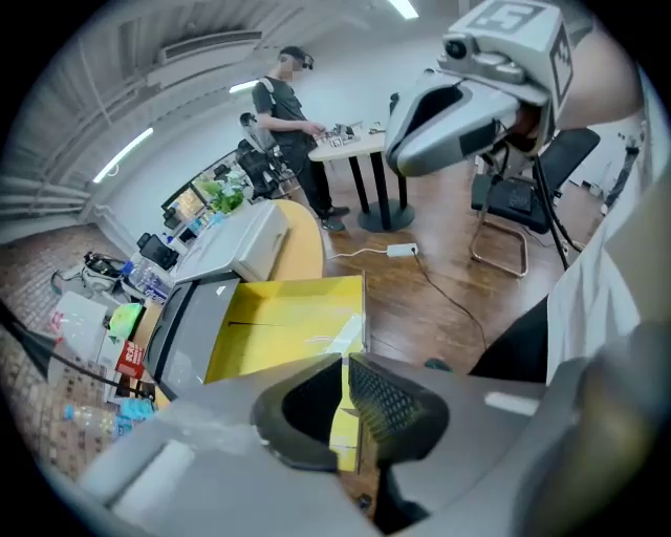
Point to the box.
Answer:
(189, 325)

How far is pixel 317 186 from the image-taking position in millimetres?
1268

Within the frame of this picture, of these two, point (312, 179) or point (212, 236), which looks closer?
point (212, 236)

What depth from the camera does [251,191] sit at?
423 millimetres

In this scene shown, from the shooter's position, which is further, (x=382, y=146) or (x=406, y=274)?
(x=406, y=274)

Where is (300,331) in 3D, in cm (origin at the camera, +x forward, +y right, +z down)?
(20.4, -5.4, 8.1)

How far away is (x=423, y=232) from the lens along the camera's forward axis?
1.21m

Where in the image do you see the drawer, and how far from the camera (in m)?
(289, 321), 0.217 m

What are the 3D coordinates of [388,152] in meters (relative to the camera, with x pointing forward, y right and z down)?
(0.098, 0.035, -0.088)

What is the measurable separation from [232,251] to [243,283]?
0.194ft

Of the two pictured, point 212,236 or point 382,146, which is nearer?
point 212,236

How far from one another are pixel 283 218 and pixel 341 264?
0.95 metres

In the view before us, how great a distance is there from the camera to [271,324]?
0.726 ft

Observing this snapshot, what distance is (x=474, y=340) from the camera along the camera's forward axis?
67.0 cm

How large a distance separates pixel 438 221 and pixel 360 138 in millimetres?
923

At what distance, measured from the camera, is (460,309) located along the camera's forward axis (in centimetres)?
78.8

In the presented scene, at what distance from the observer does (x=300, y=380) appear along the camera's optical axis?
0.06m

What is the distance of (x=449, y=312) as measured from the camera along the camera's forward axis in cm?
80.8

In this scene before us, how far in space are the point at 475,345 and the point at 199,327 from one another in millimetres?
1091
